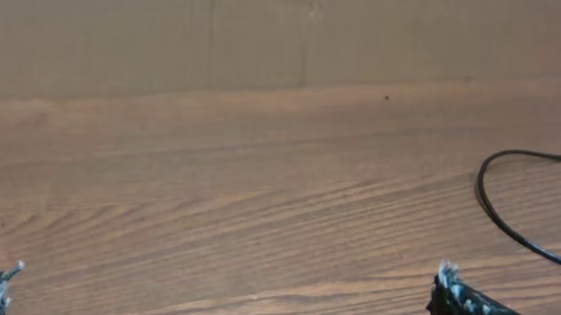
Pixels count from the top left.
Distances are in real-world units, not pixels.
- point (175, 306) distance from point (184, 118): 29.0 centimetres
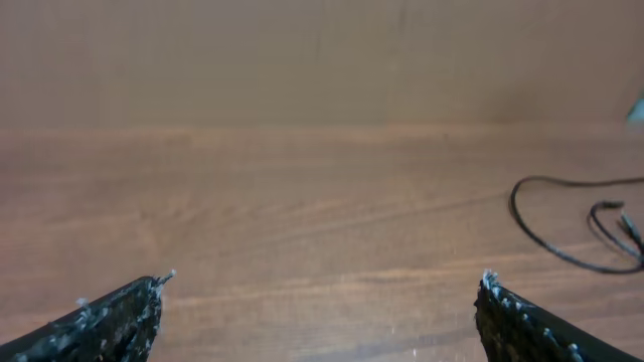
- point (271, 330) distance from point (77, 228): 23.6 centimetres
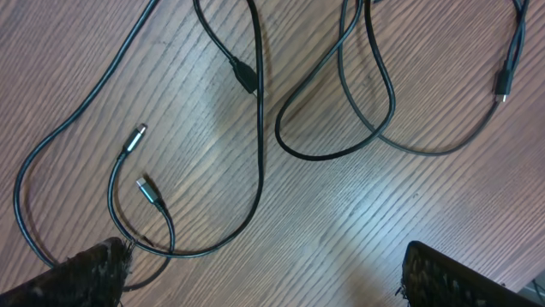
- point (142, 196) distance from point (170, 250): 7.1 centimetres
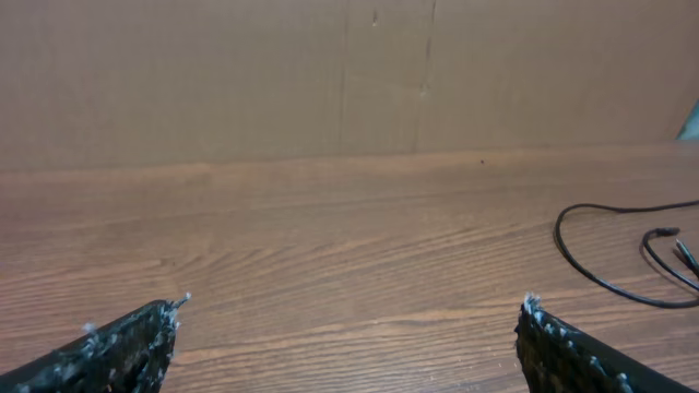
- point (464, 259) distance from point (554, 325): 33.3 centimetres
